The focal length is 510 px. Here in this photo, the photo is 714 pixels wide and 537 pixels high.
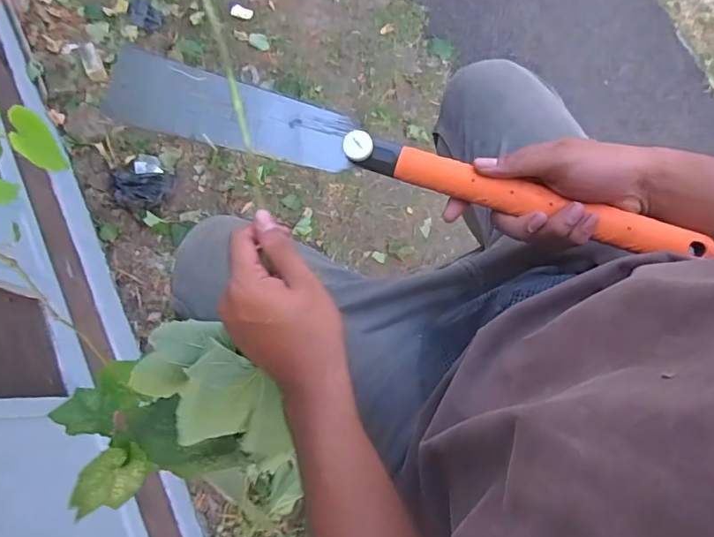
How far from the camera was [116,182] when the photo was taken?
2.411m

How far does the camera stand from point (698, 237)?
40.0 centimetres

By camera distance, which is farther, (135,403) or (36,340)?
(36,340)

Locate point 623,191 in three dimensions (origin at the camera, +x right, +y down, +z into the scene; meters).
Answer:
(0.218, -0.063, 0.407)

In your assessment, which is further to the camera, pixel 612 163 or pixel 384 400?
pixel 384 400

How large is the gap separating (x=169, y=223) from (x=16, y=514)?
141.4cm

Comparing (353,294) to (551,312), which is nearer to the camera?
(551,312)

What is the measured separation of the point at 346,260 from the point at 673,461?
216.3 centimetres

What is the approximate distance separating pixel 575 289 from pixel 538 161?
107mm

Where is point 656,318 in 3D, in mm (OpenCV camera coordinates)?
(163, 27, 271)

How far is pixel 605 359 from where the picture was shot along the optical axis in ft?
0.937

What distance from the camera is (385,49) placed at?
8.669ft

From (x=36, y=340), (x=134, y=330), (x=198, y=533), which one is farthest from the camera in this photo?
(x=134, y=330)

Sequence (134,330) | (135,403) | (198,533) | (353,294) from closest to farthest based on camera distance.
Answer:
(353,294), (135,403), (198,533), (134,330)

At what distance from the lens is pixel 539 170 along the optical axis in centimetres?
40.7

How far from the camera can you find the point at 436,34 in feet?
8.471

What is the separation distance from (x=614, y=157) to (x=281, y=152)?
0.924ft

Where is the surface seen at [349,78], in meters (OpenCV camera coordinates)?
(-0.036, -0.993, 2.626)

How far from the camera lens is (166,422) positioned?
637 mm

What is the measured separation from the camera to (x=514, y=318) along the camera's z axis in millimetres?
393

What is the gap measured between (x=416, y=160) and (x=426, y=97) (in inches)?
89.64

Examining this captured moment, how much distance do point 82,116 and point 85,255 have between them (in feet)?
2.669

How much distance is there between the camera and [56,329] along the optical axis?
1672 mm
